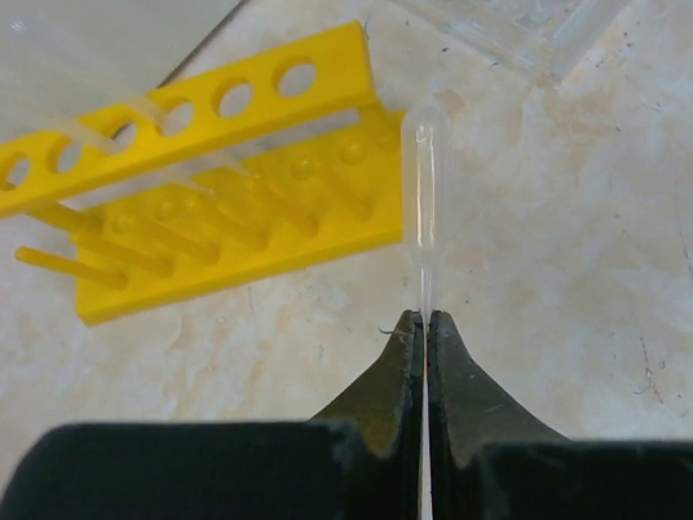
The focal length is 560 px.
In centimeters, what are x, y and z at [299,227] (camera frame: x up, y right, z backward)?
(1.9, -2.6, -32.5)

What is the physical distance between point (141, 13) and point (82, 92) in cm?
6.3

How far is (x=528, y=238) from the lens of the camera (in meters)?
0.290

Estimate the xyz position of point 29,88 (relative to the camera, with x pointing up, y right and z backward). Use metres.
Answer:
(0.102, -0.186, -0.358)

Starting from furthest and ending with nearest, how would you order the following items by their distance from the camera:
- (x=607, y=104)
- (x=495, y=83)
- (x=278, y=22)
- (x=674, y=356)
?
(x=278, y=22), (x=495, y=83), (x=607, y=104), (x=674, y=356)

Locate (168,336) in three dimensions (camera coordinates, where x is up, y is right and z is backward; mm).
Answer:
(-47, -106, -358)

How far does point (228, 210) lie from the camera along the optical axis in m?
0.348

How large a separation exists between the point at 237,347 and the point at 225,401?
3.1 cm

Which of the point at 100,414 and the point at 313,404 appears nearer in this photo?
the point at 313,404

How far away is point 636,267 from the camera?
0.264 m

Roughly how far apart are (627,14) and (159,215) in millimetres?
309

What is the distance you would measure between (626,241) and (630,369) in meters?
0.065

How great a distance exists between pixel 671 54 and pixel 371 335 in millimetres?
229

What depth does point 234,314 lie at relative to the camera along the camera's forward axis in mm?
346

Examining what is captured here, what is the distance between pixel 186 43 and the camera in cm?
40.5

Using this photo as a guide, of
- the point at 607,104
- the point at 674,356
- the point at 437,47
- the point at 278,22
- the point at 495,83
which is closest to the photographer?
the point at 674,356

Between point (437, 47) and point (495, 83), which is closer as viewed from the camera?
point (495, 83)

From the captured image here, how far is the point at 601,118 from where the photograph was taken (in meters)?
0.293

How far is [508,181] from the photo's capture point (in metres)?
0.303

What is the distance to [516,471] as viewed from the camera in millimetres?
35

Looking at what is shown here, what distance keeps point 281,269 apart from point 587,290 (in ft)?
0.570

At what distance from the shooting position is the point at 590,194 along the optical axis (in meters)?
0.283

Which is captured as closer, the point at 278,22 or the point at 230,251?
the point at 230,251
